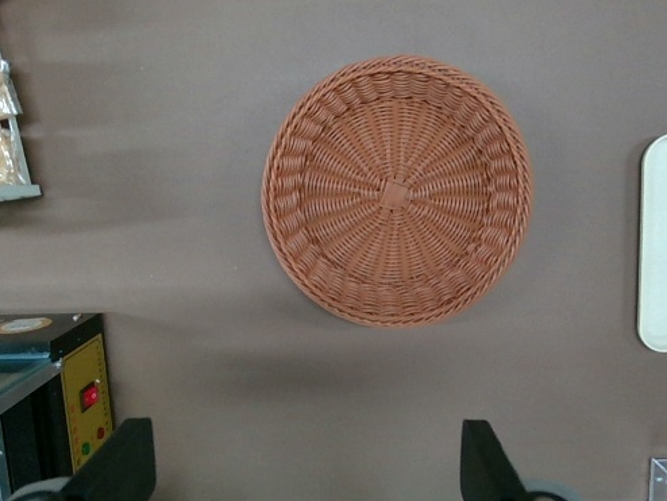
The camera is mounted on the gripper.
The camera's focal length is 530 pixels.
Q1. Find the depth of the point at 458,430. Answer in cm. Leave out the unit.
A1. 66.2

Q2. Can you tell how far the point at 263,232 is from the camera? Answer in cm. Leave out the unit.
A2. 63.2

Q3. What's the range from the camera to the point at 609,2? Answer in cm. Leave out the unit.
A3. 58.0

Q4. Depth to the point at 38,4, please. Answer in cm. Leave out the unit.
A4. 60.3

Q5. Could you estimate how far the point at 105,154 is from the camera? Answer in cm. Leave out the unit.
A5. 62.6

